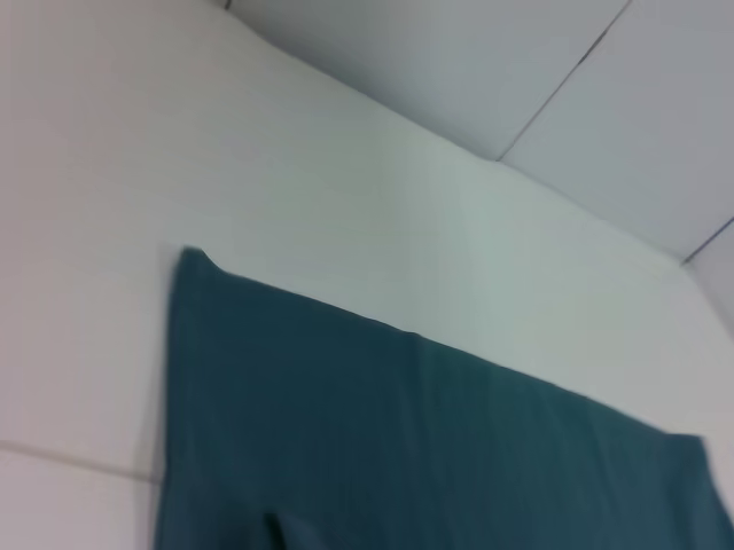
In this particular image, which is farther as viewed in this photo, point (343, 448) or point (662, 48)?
point (662, 48)

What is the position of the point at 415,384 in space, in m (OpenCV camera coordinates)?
(0.038, 0.073, 0.484)

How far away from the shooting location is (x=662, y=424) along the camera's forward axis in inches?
25.96

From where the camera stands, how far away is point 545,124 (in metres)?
0.871

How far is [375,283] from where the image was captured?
0.546 meters

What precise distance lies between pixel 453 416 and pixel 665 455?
24.2 cm

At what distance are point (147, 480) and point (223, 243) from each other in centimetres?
19.1

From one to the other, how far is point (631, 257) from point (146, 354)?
0.748 m

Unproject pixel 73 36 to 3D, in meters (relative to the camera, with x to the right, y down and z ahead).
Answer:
(-0.224, -0.191, 0.552)

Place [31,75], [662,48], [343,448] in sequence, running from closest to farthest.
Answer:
[343,448] → [31,75] → [662,48]

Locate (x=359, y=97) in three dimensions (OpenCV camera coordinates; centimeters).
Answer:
(-0.1, -20.7, 79.4)

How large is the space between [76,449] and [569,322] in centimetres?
50.8

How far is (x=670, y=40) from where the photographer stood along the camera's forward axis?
814 mm

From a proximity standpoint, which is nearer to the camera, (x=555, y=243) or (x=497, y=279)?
(x=497, y=279)

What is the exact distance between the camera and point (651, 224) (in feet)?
3.272

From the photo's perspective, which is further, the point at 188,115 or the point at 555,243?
the point at 555,243

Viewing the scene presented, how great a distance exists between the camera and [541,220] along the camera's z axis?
0.849 meters

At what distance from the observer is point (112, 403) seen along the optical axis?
34.1cm

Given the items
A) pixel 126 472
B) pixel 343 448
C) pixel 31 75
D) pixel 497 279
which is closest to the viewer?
pixel 126 472

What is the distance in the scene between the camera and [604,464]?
551 millimetres

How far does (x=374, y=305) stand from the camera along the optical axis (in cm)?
52.4

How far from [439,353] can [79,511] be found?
0.965 feet

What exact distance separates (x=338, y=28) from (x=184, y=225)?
0.387 metres
